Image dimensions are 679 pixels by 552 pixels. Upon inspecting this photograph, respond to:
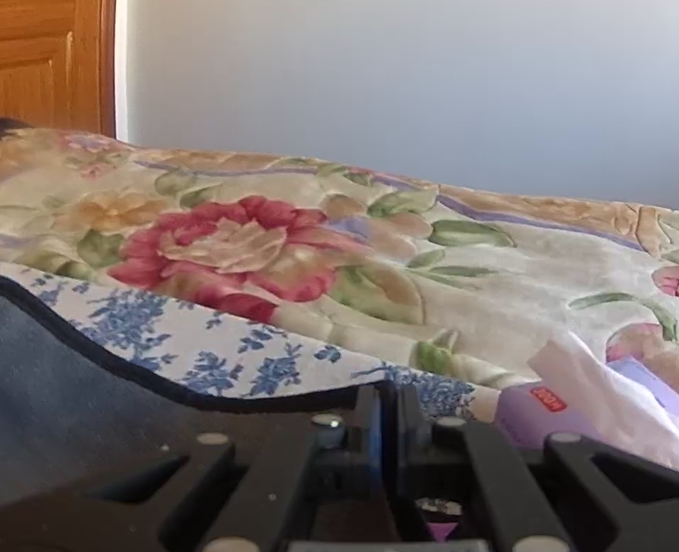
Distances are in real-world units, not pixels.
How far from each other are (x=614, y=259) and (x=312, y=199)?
370 millimetres

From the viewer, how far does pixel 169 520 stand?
0.205 ft

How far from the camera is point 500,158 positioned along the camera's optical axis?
4.473 feet

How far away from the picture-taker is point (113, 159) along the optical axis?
2.674 feet

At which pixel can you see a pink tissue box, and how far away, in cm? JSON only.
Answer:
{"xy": [671, 441], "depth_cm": 14.2}

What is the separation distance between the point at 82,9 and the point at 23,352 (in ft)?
5.78

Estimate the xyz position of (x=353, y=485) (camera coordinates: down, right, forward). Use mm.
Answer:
(37, 2, 89)

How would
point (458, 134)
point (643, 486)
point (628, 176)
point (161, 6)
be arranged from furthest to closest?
point (161, 6) > point (458, 134) > point (628, 176) > point (643, 486)

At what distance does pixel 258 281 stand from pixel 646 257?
424 mm

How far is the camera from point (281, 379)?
1.022 ft

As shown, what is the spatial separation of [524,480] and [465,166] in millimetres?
1421

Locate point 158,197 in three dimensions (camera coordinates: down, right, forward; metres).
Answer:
(-0.106, -0.248, 0.685)

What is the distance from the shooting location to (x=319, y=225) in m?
0.60

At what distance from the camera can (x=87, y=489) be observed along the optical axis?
0.07 metres

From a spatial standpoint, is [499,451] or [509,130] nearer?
[499,451]

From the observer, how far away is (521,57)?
1234 millimetres

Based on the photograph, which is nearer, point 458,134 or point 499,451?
point 499,451

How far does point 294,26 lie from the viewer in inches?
56.96
